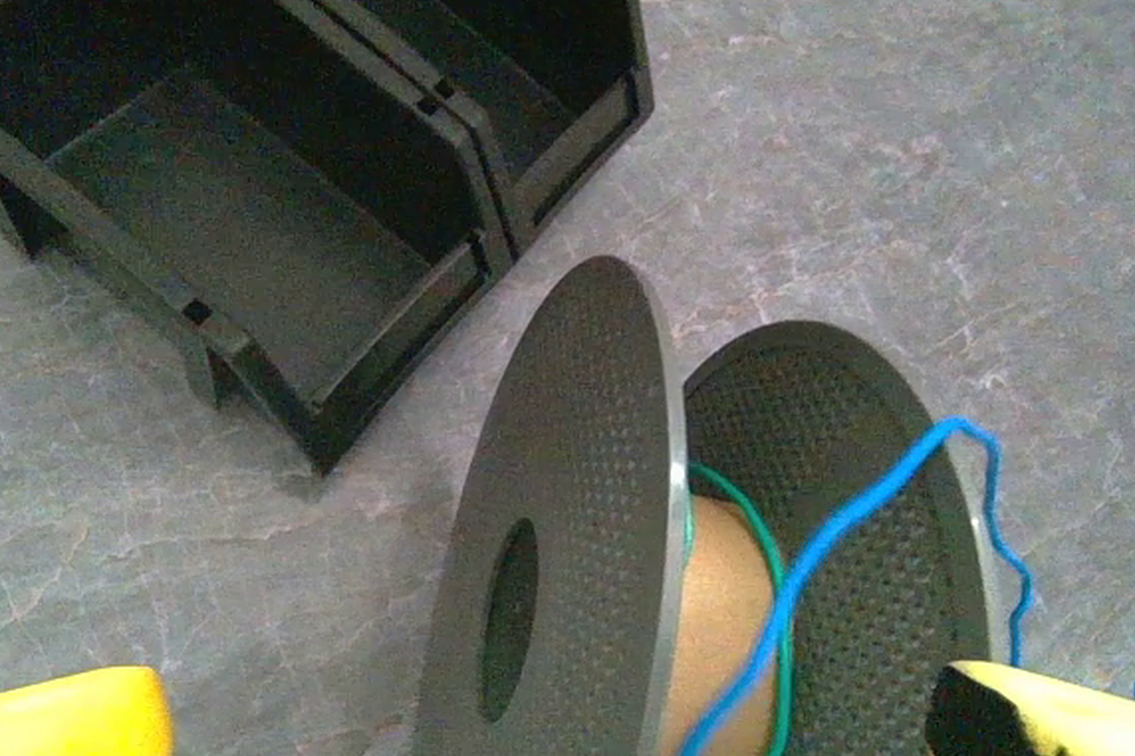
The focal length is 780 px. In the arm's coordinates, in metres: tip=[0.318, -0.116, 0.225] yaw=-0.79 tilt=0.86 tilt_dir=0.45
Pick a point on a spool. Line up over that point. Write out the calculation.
Spool: pixel (556, 643)
Spot straight below the gripper: (340, 700)
Gap right in the image ≈ 0.026 m
Gap up in the image ≈ 0.012 m
Image right, in the arm's axes = (cos(yaw), sin(yaw)) = (cos(-0.79), sin(-0.79)) = (0.704, -0.710)
Image up, in the arm's axes = (-sin(yaw), cos(yaw)) = (0.710, 0.704)
Move = gap right × image right + gap up × image up = 0.026 × (0.704, -0.710) + 0.012 × (0.710, 0.704) = (0.027, -0.010) m
Target = tip + move = (0.318, -0.116) + (0.027, -0.010) = (0.345, -0.126) m
Length of the move = √(0.027² + (-0.010)²) = 0.029 m
Lined up to begin with (within 0.02 m)? 0.029 ≥ 0.02, so no
